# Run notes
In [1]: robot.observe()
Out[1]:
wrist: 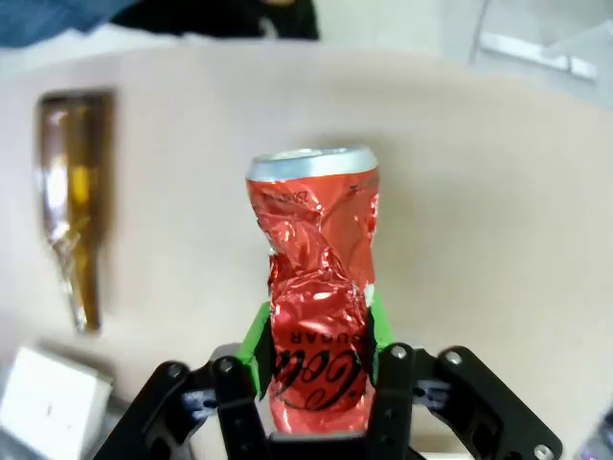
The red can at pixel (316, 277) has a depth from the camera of 12.8 centimetres.
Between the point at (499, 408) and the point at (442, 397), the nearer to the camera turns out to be the point at (499, 408).
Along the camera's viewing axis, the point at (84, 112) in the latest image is 19.0 centimetres out.
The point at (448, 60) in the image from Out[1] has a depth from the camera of 18.3 centimetres.
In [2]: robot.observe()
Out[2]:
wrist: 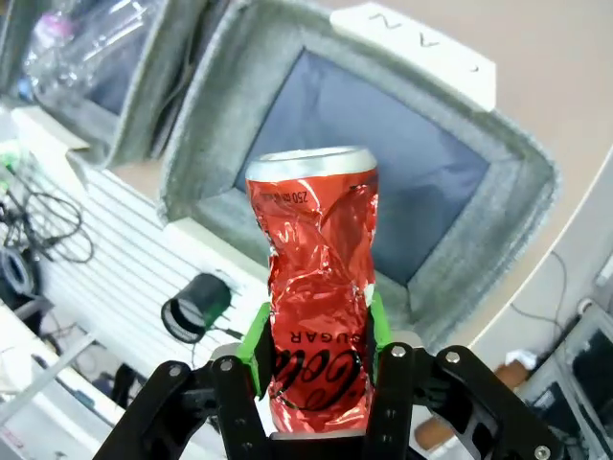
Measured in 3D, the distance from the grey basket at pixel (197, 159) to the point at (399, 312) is 25.3 centimetres.
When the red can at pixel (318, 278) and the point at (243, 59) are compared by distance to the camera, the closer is the red can at pixel (318, 278).
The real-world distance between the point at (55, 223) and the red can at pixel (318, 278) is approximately 73.6 centimetres.
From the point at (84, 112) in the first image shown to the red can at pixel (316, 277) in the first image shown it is 19.1 centimetres.
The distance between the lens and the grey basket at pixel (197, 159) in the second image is 31.6 centimetres.
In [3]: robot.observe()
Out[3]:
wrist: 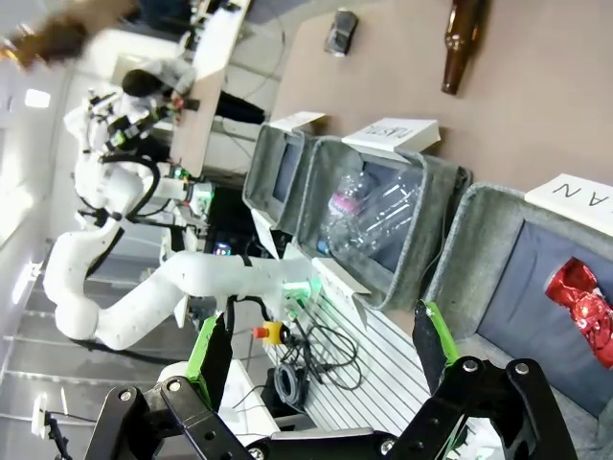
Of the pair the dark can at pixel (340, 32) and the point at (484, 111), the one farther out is the dark can at pixel (340, 32).
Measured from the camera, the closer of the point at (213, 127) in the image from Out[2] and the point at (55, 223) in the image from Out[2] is the point at (213, 127) in the image from Out[2].
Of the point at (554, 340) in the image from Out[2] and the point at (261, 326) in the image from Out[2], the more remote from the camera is the point at (554, 340) in the image from Out[2].
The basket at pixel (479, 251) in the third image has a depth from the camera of 39.9 centimetres.
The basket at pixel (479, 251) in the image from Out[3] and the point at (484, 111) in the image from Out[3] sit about 20.7 centimetres from each other.
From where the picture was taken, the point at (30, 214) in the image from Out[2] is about 62.2 centimetres away.
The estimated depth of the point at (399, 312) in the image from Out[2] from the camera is 34.7 centimetres.
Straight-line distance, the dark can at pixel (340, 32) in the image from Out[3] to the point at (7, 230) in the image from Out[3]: 391.0 centimetres.
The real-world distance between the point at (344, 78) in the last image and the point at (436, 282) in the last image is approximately 55.5 centimetres.
